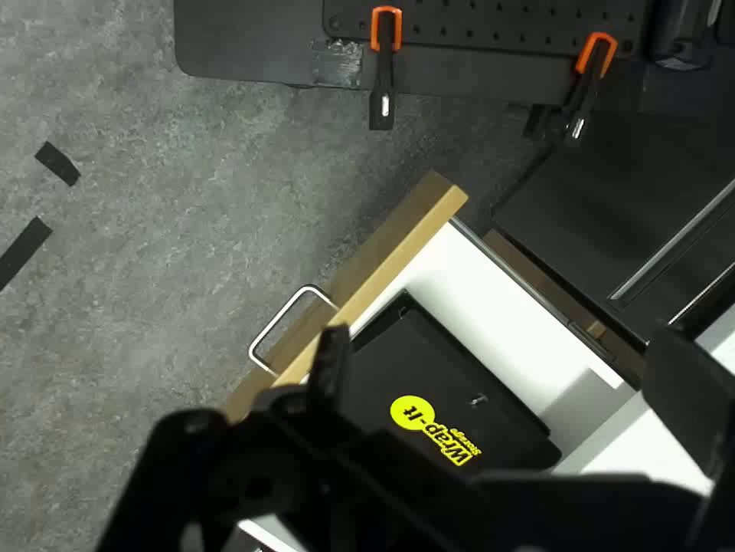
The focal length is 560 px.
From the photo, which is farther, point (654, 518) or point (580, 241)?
point (580, 241)

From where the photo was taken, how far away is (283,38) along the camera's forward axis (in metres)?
0.522

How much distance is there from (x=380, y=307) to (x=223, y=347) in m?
0.967

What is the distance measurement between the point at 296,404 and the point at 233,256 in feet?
4.339

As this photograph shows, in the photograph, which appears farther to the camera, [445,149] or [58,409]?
[58,409]

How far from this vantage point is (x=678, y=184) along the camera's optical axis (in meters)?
0.869

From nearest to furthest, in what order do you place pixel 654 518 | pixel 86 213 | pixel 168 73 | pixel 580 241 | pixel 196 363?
pixel 654 518, pixel 580 241, pixel 168 73, pixel 86 213, pixel 196 363

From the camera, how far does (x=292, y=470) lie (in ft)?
0.364

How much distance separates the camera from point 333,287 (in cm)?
60.6

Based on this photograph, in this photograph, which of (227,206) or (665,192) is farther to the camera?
(227,206)

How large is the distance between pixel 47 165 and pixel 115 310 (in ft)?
1.230

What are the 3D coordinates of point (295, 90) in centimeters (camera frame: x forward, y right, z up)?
(129.0, -16.3, 42.3)

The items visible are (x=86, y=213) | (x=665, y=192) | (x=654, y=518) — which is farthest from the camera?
(x=86, y=213)

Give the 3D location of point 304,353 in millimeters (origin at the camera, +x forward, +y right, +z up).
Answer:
(528, -59, -72)

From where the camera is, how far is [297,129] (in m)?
1.314

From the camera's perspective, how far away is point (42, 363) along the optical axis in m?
1.474

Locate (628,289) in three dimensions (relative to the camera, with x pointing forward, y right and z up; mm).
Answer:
(901, 426, -22)

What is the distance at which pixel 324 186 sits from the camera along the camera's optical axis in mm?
1350

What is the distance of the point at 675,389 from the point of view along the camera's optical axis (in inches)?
5.58

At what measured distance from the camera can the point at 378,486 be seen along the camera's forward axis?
8.6cm

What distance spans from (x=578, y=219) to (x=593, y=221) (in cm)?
3.8

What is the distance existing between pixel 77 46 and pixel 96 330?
0.671 metres

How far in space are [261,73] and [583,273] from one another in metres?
0.695
